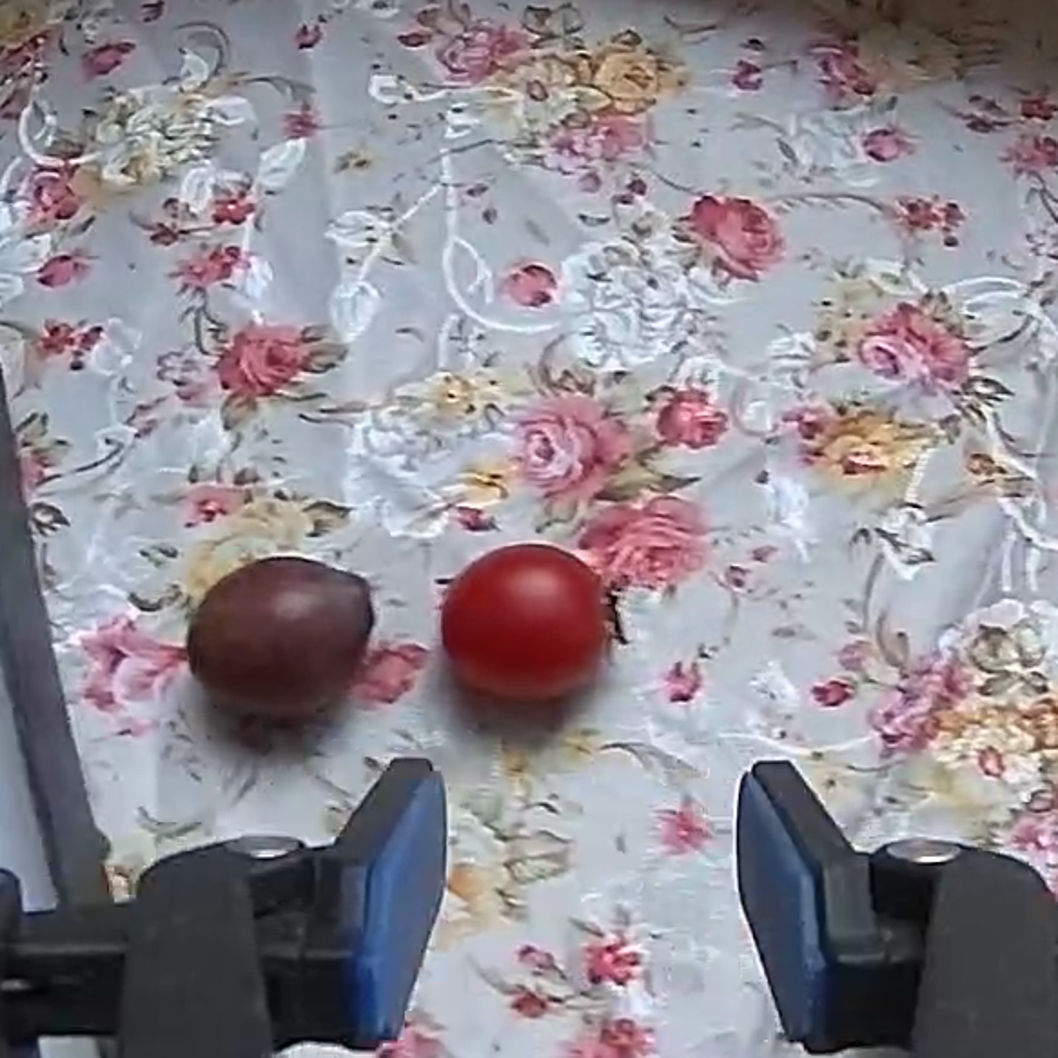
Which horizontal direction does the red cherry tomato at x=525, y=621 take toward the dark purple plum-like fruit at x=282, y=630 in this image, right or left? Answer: left
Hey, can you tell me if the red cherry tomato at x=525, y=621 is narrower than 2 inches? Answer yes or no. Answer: yes
